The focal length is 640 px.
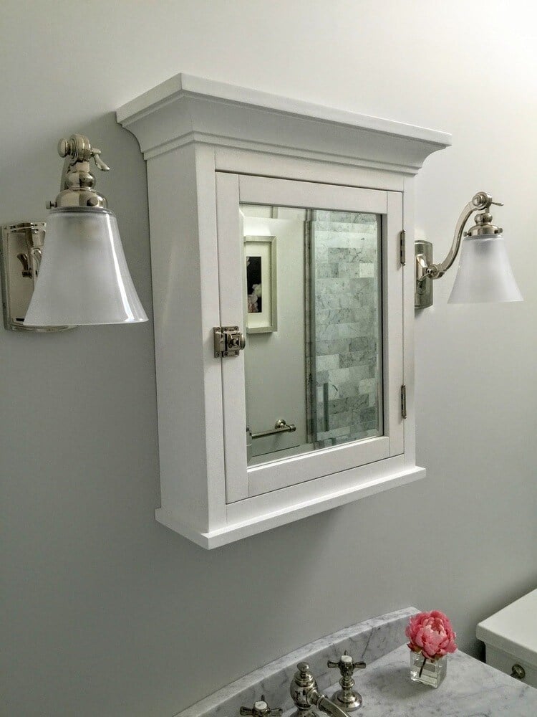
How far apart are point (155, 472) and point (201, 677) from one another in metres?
0.37

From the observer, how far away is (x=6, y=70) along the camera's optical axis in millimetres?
813

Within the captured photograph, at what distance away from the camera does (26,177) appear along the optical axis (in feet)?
2.74

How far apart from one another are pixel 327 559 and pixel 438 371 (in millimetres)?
484

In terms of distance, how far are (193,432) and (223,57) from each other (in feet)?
1.96

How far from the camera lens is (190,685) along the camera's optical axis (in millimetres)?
1061

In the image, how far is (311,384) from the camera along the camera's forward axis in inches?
39.7

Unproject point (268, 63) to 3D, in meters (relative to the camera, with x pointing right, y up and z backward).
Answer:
(0.00, 0.50, -1.08)

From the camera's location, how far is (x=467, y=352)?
4.88 feet

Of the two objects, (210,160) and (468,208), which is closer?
(210,160)

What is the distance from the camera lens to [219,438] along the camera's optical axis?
89cm

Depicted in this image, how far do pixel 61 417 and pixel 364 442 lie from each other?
0.49 m

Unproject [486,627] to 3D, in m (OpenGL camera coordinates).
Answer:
(0.51, -0.62, -1.48)

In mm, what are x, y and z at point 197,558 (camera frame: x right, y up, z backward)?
(-117, -327, -1049)

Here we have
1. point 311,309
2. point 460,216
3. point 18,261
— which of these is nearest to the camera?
point 18,261

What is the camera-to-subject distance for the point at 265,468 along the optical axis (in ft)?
3.09

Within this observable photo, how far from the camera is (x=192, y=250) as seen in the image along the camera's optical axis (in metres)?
0.86

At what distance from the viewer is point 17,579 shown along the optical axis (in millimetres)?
874

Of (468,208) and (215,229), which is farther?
(468,208)

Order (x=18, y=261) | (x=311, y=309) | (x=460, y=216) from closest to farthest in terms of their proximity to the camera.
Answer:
1. (x=18, y=261)
2. (x=311, y=309)
3. (x=460, y=216)

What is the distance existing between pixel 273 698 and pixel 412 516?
0.49m

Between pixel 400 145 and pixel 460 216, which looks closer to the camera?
pixel 400 145

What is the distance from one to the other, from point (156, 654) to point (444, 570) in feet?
2.51
